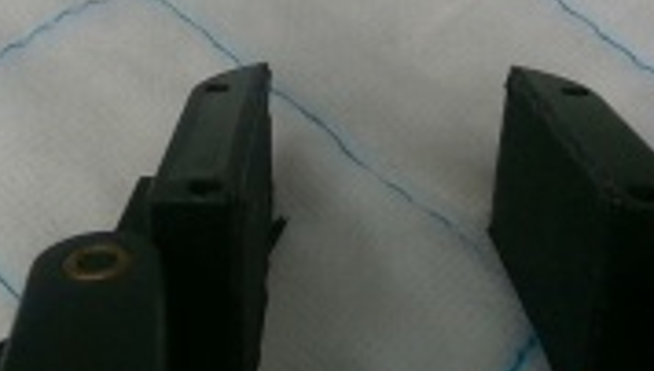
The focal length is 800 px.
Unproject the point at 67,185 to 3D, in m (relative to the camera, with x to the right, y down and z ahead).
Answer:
(-0.035, 0.000, 0.107)

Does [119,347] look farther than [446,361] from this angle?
No

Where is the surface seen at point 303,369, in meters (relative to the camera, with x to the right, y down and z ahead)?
(-0.003, 0.023, 0.106)

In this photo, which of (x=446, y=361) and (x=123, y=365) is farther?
(x=446, y=361)

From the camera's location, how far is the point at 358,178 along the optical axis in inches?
4.58

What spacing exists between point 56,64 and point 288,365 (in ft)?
0.191

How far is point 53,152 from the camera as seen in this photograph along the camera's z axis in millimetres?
114

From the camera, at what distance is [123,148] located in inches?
4.25

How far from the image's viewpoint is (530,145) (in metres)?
0.087

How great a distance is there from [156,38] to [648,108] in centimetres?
7.7

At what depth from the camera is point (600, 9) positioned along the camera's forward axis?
129 mm

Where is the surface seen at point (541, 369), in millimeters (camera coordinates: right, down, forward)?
(24, 20, 93)

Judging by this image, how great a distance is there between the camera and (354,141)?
0.118 metres

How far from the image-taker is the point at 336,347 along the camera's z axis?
107 mm

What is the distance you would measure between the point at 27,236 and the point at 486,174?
0.196 ft

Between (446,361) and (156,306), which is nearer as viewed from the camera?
(156,306)

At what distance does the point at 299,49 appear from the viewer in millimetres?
124

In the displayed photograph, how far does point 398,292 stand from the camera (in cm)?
11.0

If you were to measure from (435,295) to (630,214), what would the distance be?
0.039 m

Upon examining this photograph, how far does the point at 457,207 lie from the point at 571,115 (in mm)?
28
